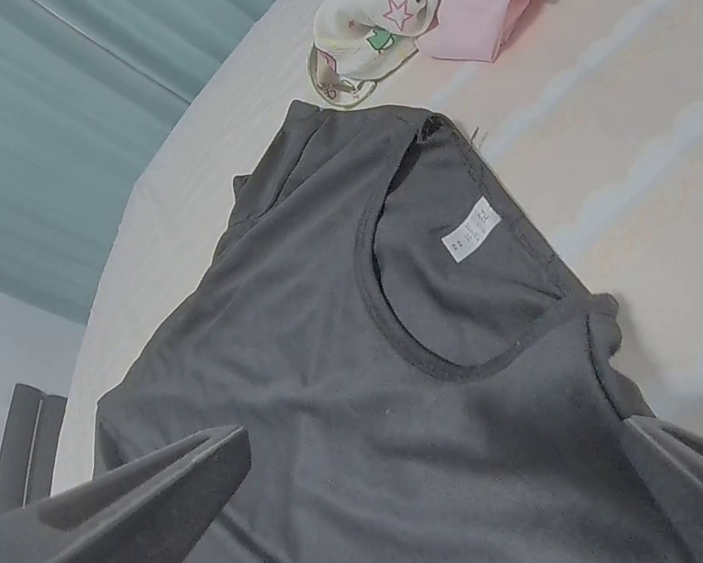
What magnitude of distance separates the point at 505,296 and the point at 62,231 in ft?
7.743

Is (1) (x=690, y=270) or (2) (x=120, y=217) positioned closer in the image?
(1) (x=690, y=270)

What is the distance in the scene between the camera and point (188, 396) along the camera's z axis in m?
0.362

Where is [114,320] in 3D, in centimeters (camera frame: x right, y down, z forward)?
(-46.4, 8.4, 76.4)

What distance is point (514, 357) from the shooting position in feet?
0.493

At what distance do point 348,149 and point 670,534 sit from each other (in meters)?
0.281

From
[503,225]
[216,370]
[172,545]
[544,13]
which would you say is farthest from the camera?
[216,370]

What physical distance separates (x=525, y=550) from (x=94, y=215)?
7.370 feet

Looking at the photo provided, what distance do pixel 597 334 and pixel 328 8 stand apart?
30.5cm

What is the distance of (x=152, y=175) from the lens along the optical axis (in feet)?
3.838

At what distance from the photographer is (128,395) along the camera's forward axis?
1.586ft

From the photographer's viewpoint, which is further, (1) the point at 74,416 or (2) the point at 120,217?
(2) the point at 120,217

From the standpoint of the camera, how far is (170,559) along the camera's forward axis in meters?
0.068

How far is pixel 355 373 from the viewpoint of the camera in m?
0.218

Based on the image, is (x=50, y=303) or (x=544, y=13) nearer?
(x=544, y=13)

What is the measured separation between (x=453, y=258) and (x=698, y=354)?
4.71 inches

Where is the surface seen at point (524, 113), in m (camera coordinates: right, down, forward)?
(0.093, -0.091, 0.198)

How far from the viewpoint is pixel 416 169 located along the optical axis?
0.244 meters

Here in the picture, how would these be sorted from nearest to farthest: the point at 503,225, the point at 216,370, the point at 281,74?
1. the point at 503,225
2. the point at 216,370
3. the point at 281,74

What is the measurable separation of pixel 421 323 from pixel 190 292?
350 millimetres

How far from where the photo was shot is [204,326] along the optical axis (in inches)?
15.15

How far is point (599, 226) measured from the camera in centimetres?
14.7

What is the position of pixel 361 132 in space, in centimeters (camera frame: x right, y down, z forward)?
(0.5, -10.8, 28.8)
